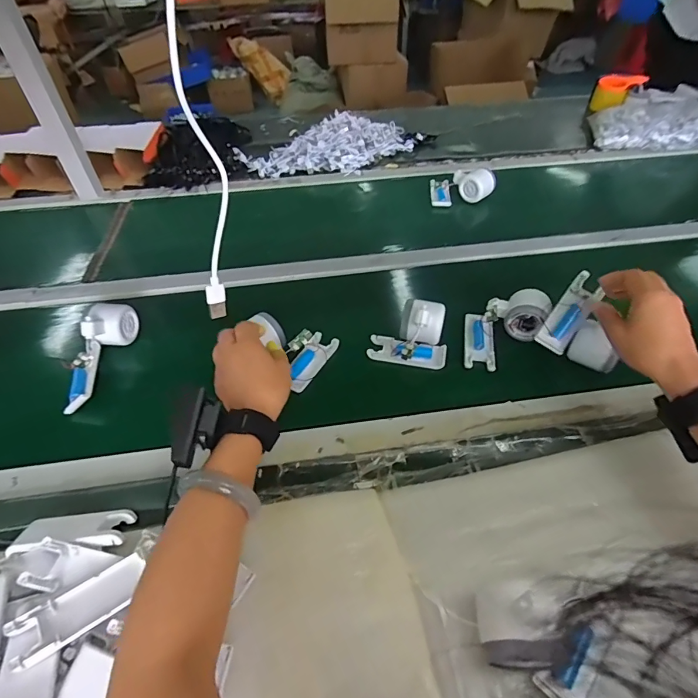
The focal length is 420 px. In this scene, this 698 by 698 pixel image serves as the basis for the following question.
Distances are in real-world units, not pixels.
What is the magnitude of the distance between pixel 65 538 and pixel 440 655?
13.74 inches

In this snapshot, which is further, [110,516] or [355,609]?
[110,516]

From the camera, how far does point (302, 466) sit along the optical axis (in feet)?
1.521

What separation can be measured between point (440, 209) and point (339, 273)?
0.278 meters

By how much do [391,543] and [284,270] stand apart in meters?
0.512

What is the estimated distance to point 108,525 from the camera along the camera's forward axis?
0.407 meters

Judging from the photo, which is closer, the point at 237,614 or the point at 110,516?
the point at 237,614

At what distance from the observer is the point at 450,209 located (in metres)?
0.864

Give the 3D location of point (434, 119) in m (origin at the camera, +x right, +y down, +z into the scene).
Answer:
(0.242, -0.650, 1.175)

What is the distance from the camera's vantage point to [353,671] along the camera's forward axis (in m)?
0.338

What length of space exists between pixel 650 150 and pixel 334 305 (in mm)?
862

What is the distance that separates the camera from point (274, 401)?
40.9cm

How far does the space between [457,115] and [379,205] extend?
551 millimetres

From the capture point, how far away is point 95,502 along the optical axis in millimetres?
426

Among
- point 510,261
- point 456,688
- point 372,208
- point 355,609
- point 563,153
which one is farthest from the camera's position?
point 563,153

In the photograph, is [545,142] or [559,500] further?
[545,142]

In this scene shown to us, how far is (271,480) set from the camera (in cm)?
45.2

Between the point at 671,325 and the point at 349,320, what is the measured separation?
54.7cm

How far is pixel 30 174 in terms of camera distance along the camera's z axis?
3.047ft

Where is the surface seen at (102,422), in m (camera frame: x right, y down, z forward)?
(-0.337, 0.100, 0.568)

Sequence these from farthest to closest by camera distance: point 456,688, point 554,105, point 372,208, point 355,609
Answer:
point 554,105 → point 372,208 → point 355,609 → point 456,688

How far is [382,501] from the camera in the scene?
0.425 meters

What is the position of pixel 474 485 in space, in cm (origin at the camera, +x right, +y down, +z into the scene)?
(13.3, 14.5, 44.2)
